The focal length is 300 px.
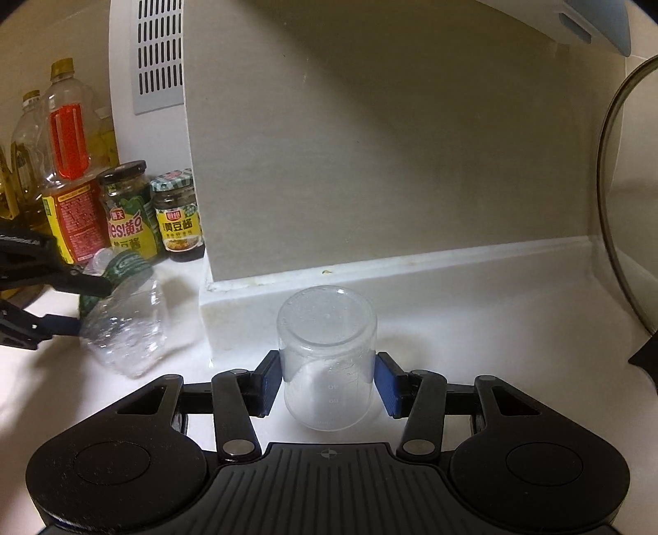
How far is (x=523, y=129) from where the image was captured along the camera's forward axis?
19.0 cm

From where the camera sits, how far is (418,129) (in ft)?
0.576

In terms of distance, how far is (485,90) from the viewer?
0.166 meters

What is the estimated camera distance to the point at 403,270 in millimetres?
221

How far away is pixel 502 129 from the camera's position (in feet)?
0.610

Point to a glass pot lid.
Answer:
(617, 206)

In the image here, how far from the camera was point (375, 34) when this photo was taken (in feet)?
0.440

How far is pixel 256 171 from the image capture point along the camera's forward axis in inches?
6.62

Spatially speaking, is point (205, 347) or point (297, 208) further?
point (205, 347)

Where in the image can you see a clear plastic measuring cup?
[327, 350]

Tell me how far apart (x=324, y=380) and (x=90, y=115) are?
414 mm

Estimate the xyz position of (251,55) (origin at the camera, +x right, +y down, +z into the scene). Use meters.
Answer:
(-0.039, -0.123, 0.129)

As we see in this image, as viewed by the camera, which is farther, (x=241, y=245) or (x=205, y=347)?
(x=205, y=347)

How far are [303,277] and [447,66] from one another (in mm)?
177

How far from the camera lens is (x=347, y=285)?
0.213m

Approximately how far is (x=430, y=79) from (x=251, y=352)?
0.228 meters

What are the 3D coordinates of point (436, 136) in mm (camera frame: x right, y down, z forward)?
(76, -99, 181)

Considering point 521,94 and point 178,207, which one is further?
point 178,207

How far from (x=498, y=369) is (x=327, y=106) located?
0.220 metres
